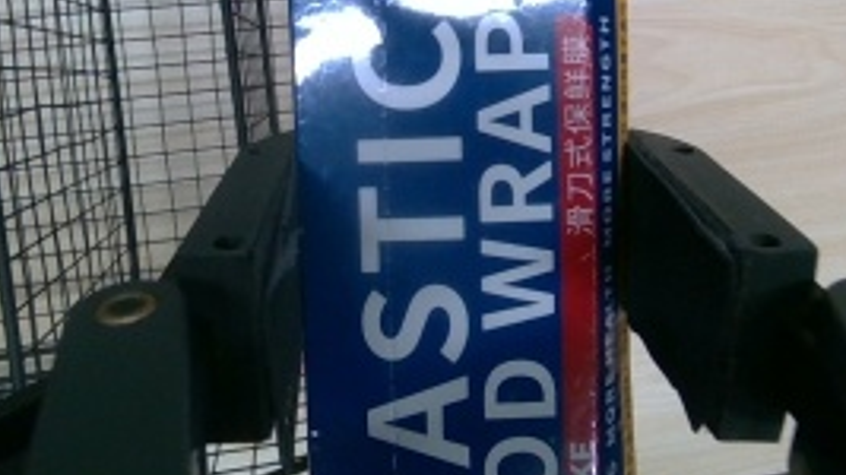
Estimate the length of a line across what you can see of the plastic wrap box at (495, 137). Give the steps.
True size ≈ 4.1 cm
Edge pixels: (297, 141), (620, 136)
Size in the image = sqrt((620 - 297)^2 + (141 - 136)^2) = 323 px
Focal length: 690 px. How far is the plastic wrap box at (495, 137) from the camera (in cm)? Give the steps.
Distance from the camera = focal length * true size / size in the image = 690 * 4.1 / 323 = 8.8 cm
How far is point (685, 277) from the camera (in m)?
0.079
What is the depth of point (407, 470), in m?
0.087
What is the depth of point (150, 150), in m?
0.340
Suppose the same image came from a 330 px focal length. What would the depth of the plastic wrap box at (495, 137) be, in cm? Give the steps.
Distance from the camera = focal length * true size / size in the image = 330 * 4.1 / 323 = 4.2 cm
